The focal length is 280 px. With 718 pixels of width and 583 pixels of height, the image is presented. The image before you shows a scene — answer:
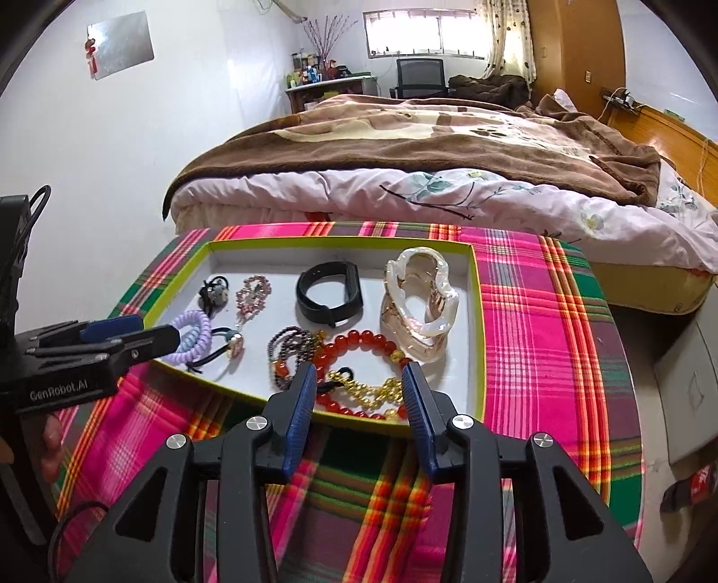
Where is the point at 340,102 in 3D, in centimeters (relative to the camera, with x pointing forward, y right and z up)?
(139.9, -10.1, 124.5)

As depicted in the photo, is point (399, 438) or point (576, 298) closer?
point (399, 438)

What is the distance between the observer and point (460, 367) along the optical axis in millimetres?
175

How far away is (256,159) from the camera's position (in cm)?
67.8

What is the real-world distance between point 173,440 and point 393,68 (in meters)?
2.906

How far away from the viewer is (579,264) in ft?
0.739

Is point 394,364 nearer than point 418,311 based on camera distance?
Yes

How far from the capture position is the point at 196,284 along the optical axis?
27.2 centimetres

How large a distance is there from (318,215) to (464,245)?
18.18 inches

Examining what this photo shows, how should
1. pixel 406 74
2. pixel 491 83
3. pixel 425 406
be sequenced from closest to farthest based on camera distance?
pixel 425 406 → pixel 491 83 → pixel 406 74

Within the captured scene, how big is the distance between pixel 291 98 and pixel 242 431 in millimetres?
2769

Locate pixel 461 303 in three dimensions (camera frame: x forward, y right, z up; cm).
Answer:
(21.3, 8.5, -0.2)

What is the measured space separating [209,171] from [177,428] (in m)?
0.720

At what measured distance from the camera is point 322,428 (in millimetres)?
161

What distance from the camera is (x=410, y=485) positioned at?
12.9 cm

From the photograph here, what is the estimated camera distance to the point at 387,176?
0.534m

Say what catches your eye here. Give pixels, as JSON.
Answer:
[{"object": "sunlit window", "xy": [422, 33]}, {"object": "bracelets", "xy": [357, 341]}]

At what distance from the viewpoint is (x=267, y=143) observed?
74.3 centimetres
